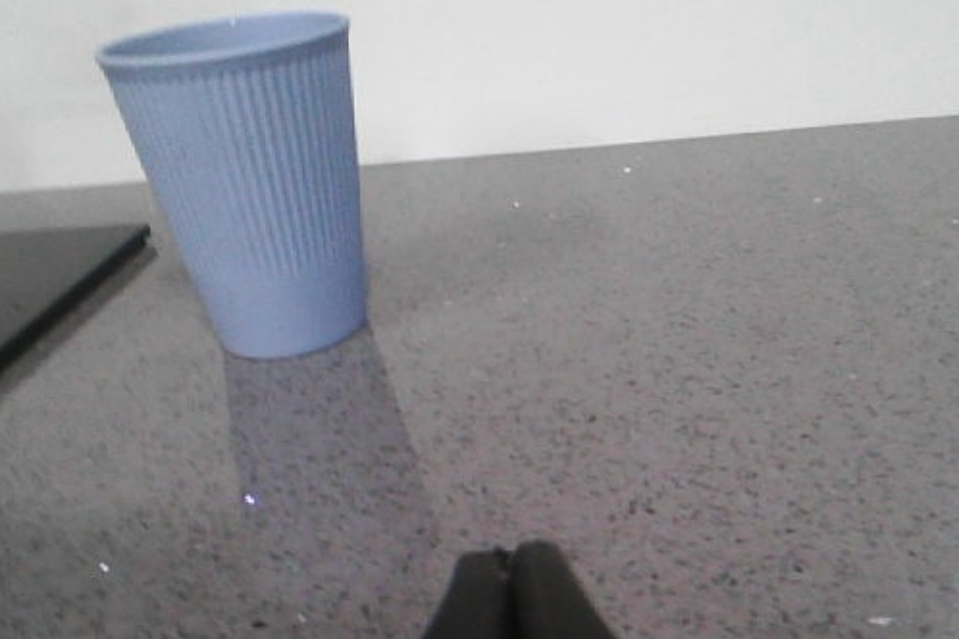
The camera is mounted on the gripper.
[INFO] the light blue ribbed cup width across: 67 mm
[INFO] the light blue ribbed cup end-to-end length: 125 mm
